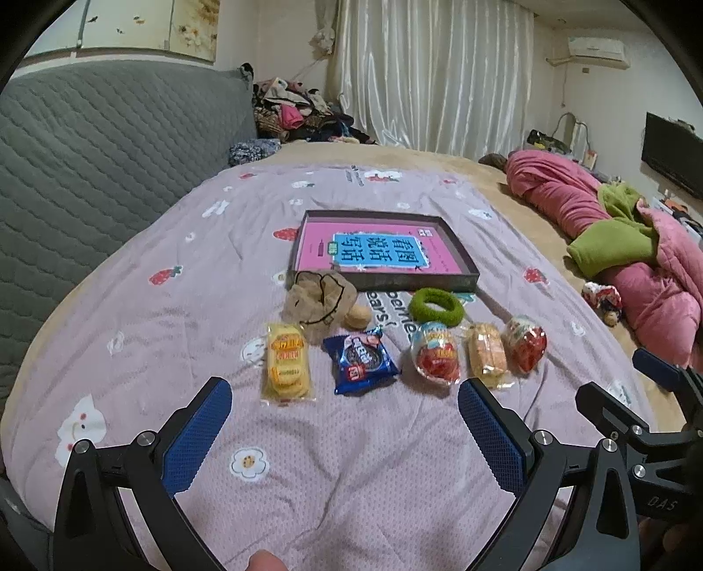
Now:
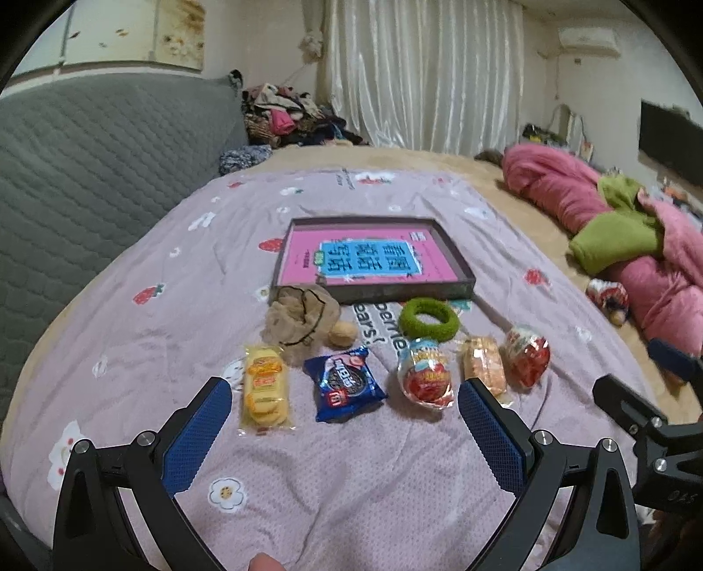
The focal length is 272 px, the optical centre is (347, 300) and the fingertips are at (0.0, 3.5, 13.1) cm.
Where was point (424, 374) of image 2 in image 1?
[436, 351]
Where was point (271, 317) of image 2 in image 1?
[290, 299]
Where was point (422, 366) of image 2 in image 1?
[433, 345]
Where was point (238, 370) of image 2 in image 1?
[259, 347]
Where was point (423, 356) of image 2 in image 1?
[435, 335]
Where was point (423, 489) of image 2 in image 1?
[435, 456]
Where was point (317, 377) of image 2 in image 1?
[336, 354]
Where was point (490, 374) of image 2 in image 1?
[493, 356]
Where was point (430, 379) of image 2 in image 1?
[441, 356]
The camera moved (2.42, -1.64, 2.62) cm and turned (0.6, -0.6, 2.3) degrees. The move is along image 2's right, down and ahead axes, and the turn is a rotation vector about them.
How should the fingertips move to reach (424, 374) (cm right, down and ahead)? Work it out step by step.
Same point in image 1: (436, 351)
Lens distortion: small
With the camera's turn undone = (436, 351) rotated by (-0.6, 0.6, -2.3) degrees = (441, 350)
Disparity in y = 350 - 374 = -24 px
Pixels from centre = 350 - 300 = 50 px
Depth = (focal length * move down - pixels from centre * move ahead) / disparity = (272 * (-1.64) - 50 * 2.62) / (-24) = (-446.08 - 131) / (-24) = -577.08 / (-24) = 24.0 cm
Right of the camera ~ 7.2 cm
Down from the camera ~ 6.8 cm
From the fingertips = (right, down, depth) - fingertips = (7.2, 6.8, 24.0) - (0.0, 3.5, 13.1) = (7.2, 3.3, 10.9) cm
Between the fingers? no
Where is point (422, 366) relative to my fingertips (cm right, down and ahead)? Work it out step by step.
Same point in image 1: (433, 345)
Lens distortion: too large to triangulate
Depth by eye ~ 23.9 cm
Right of the camera ~ 6.9 cm
Down from the camera ~ 6.1 cm
From the fingertips = (right, down, depth) - fingertips = (6.9, 6.1, 23.9) - (0.0, 3.5, 13.1) = (6.9, 2.6, 10.8) cm
Between the fingers? no
